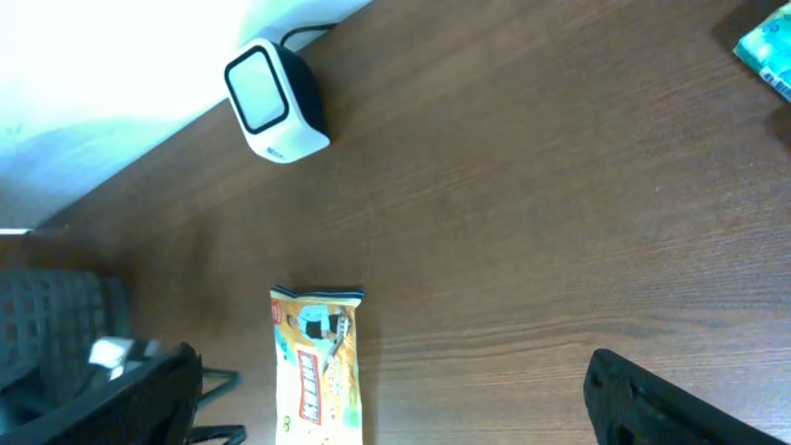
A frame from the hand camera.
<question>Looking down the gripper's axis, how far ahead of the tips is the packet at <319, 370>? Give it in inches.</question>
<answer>~11 in</answer>
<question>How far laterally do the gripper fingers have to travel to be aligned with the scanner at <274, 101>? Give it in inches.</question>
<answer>5 in left</answer>
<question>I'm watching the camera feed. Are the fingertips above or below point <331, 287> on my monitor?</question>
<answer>below</answer>
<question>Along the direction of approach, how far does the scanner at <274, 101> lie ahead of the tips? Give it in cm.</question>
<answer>~39 cm</answer>
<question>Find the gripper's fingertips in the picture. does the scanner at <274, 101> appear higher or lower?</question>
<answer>higher</answer>
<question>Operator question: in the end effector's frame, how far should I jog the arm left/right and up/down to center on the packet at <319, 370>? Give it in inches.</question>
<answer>3 in left and 11 in down</answer>
